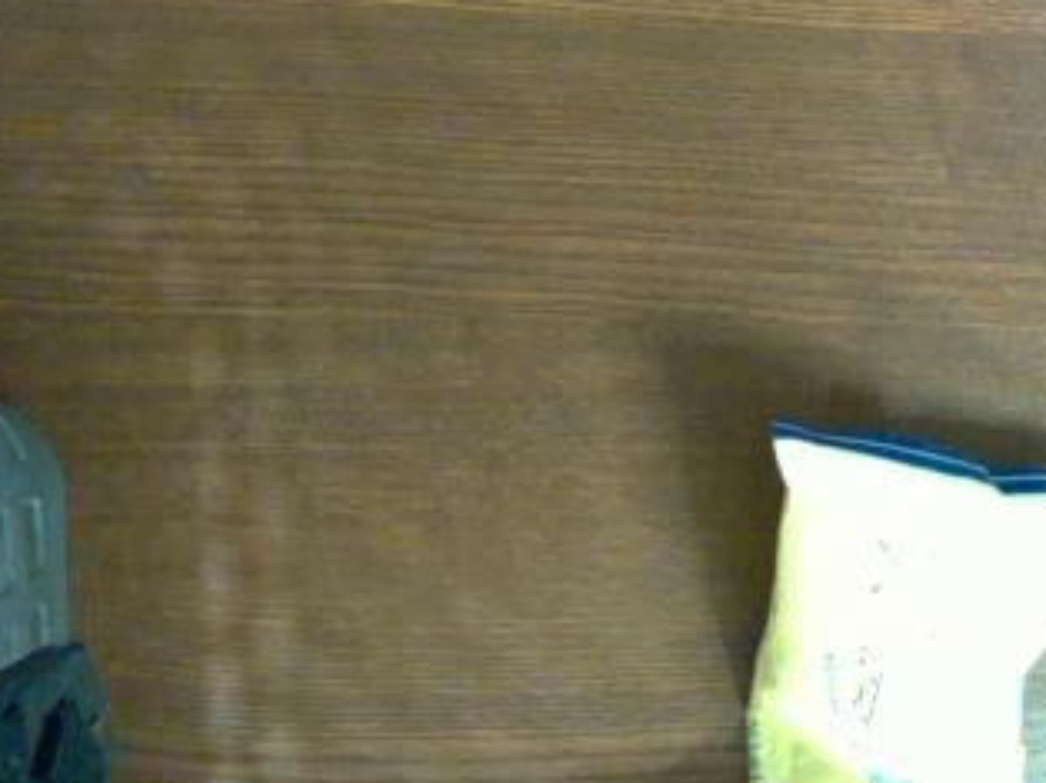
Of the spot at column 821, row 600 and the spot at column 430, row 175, the spot at column 821, row 600 is higher.
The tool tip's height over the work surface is eleven inches.
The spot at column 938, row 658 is two inches above the work surface.
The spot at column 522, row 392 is zero inches above the work surface.
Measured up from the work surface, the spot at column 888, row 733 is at two inches.
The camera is fifteen inches above the work surface.
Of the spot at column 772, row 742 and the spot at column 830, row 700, the spot at column 772, row 742 is lower.
